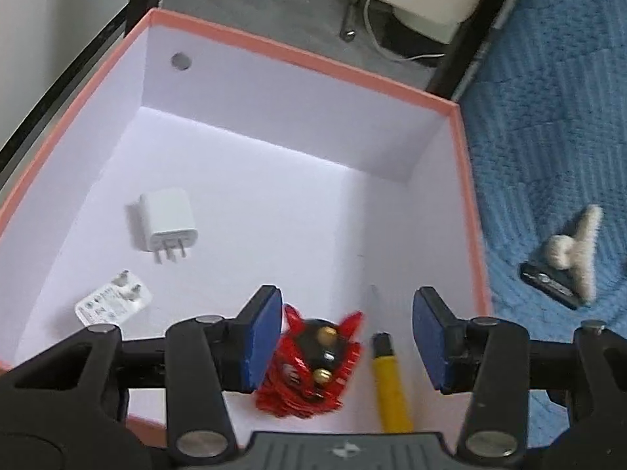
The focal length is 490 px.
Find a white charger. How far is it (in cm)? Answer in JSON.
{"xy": [168, 226], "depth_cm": 38.5}
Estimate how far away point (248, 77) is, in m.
0.48
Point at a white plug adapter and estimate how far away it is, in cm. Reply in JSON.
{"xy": [113, 301], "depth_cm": 29.9}
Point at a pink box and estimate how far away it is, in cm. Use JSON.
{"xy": [464, 193], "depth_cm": 41.0}
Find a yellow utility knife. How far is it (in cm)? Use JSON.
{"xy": [390, 378], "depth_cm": 37.7}
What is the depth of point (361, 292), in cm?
44.5
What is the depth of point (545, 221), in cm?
57.2
